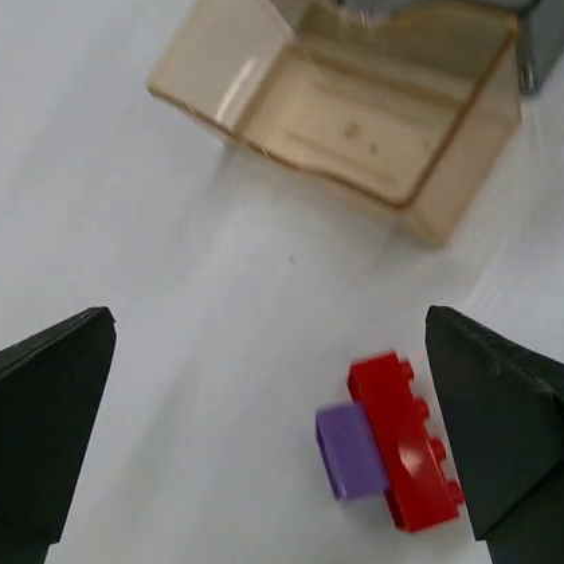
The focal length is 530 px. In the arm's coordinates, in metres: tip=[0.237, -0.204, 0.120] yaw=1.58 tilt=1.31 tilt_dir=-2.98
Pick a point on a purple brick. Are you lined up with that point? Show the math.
Purple brick: at (345, 441)
Going straight down, the gripper lands at: (360, 361)
Gap right in the picture ≈ -0.004 m
Gap up in the picture ≈ -0.031 m
Picture right, in the arm's axes = (cos(yaw), sin(yaw)) = (cos(1.58), sin(1.58)) = (-0.009, 1.000)
Picture up, in the arm's axes = (-sin(yaw), cos(yaw)) = (-1.000, -0.009)
Move = gap right * picture right + gap up * picture up = -0.004 * (-0.009, 1.000) + (-0.031) * (-1.000, -0.009) = (0.031, -0.004) m
New position = tip + move = (0.237, -0.204) + (0.031, -0.004) = (0.268, -0.208) m
Distance to move = sqrt(0.031^2 + (-0.004)^2) = 0.031 m
Lined up (within 0.02 m)? 0.031 >= 0.02, so no
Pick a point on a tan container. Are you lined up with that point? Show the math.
Tan container: at (396, 112)
Going straight down, the gripper lands at: (360, 361)
Gap right in the picture ≈ 0.019 m
Gap up in the picture ≈ 0.129 m
Picture right, in the arm's axes = (cos(yaw), sin(yaw)) = (cos(1.58), sin(1.58)) = (-0.009, 1.000)
Picture up, in the arm's axes = (-sin(yaw), cos(yaw)) = (-1.000, -0.009)
Move = gap right * picture right + gap up * picture up = 0.019 * (-0.009, 1.000) + 0.129 * (-1.000, -0.009) = (-0.129, 0.018) m
New position = tip + move = (0.237, -0.204) + (-0.129, 0.018) = (0.108, -0.186) m
Distance to move = sqrt((-0.129)^2 + 0.018^2) = 0.130 m
Lined up (within 0.02 m)? 0.130 >= 0.02, so no
